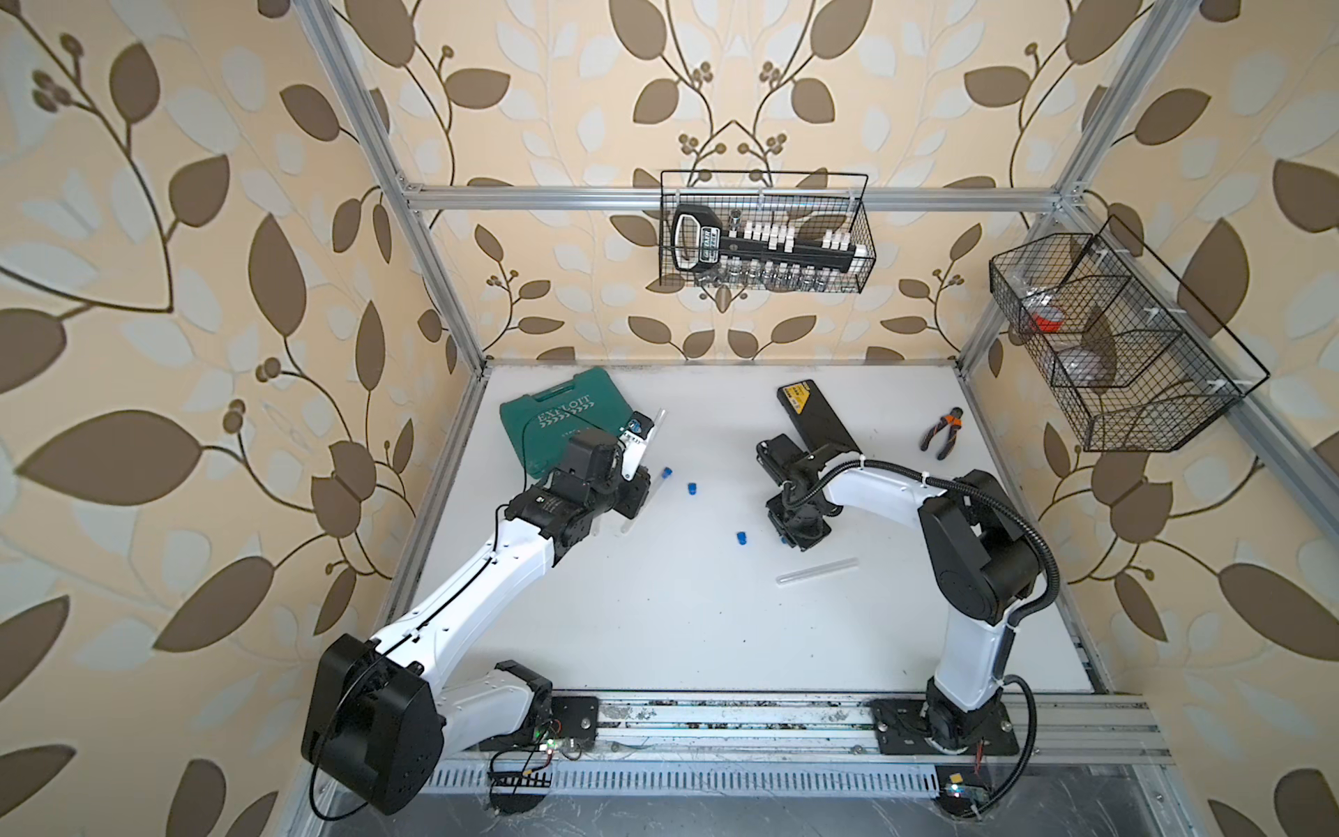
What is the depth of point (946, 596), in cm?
54.7
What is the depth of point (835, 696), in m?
0.784
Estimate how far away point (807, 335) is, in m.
1.208
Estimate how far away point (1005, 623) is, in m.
0.543
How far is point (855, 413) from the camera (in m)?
1.134
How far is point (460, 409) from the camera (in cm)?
121.3
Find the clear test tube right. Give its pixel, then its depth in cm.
(852, 561), 92.5 cm
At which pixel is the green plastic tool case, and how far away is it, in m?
(542, 429), 1.050 m
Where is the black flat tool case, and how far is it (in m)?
(812, 417), 1.100 m
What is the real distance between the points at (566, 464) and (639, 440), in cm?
13.1
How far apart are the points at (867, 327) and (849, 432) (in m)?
0.271
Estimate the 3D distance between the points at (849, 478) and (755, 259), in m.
0.424
